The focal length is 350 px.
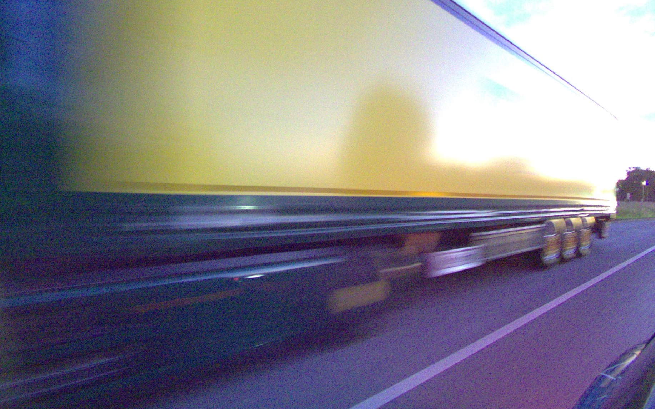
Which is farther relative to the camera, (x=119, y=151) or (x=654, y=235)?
(x=654, y=235)

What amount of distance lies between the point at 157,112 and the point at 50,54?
0.60 m

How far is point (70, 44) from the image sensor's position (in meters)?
2.00

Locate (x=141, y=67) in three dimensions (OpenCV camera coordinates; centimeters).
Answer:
(-117, -83, 222)

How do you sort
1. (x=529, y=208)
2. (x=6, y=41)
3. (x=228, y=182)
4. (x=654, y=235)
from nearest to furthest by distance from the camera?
(x=6, y=41) → (x=228, y=182) → (x=529, y=208) → (x=654, y=235)

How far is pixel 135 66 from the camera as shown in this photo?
2.20 m

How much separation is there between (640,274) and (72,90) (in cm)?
936

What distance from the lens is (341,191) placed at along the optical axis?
3.25m

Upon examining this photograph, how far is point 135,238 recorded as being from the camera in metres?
2.24

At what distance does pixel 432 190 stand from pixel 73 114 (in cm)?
361

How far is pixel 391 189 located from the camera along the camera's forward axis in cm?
381

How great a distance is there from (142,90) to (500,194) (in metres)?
5.16

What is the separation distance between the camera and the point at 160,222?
2.32m

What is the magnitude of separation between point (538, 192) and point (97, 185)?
6.96 meters

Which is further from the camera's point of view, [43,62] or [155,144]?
[155,144]

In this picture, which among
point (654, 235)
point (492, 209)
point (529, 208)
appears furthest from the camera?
point (654, 235)

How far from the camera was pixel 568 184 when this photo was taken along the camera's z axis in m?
7.75

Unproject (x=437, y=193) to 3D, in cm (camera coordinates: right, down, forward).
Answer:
(137, -13, 439)

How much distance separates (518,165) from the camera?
19.8 ft

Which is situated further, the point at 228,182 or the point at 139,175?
the point at 228,182

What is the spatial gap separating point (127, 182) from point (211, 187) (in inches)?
20.2

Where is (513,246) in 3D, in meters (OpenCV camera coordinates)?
(3.25, 0.70, 6.20)

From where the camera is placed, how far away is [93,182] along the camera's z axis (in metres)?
2.11
